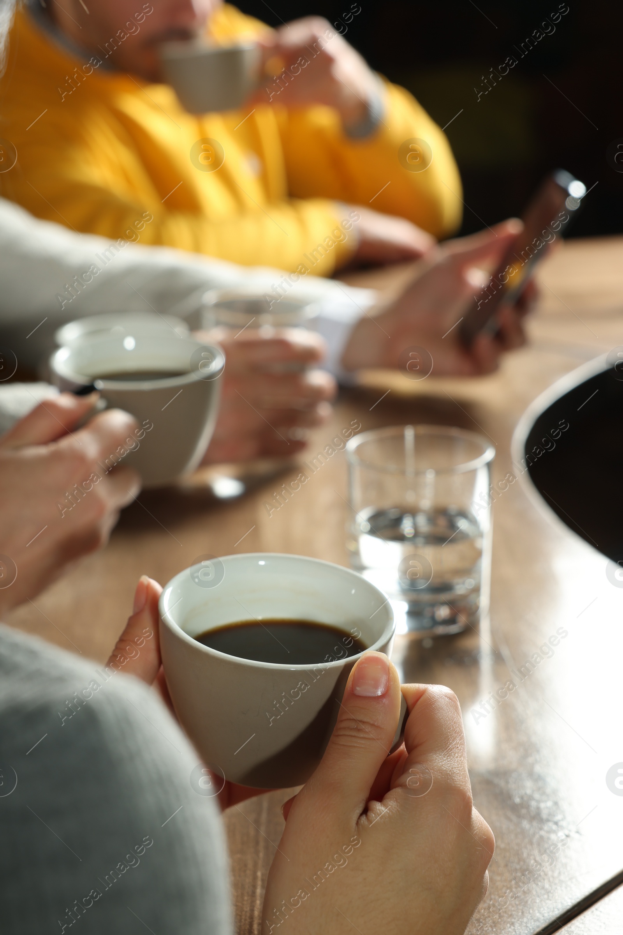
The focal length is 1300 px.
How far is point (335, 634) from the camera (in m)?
0.487
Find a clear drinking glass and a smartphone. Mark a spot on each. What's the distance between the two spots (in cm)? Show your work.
Clear drinking glass: pixel (242, 322), depth ≈ 78.3 cm
Smartphone: pixel (525, 250), depth ≈ 79.2 cm
Offset across the image ≈ 17.8 cm
Depth offset = 79.2 - 78.3 = 0.9 cm
Straight-line distance = sqrt(offset across the image^2 + depth offset^2) = sqrt(17.8^2 + 0.9^2) = 17.8 cm
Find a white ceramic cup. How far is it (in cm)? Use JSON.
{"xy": [251, 691], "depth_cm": 44.7}
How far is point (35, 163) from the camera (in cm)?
105.0
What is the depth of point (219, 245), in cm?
105.8
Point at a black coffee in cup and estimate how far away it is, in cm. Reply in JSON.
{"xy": [283, 641], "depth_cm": 48.4}
